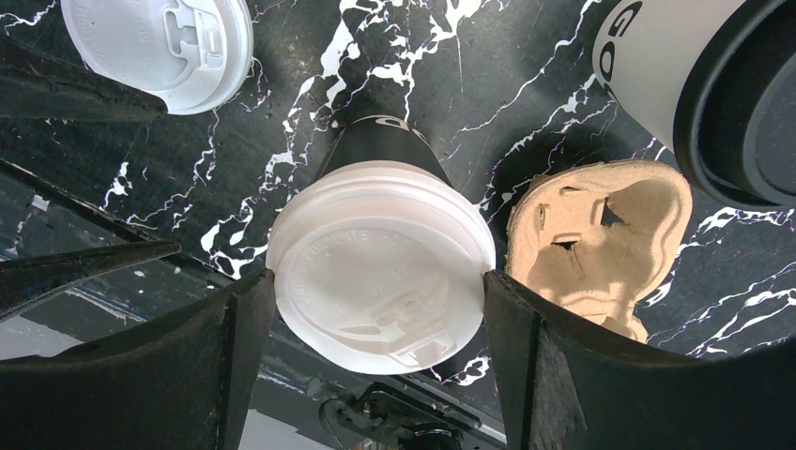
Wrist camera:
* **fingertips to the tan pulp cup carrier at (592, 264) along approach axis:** 7.8cm
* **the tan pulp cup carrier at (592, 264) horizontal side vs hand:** right
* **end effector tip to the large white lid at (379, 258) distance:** 1.3cm
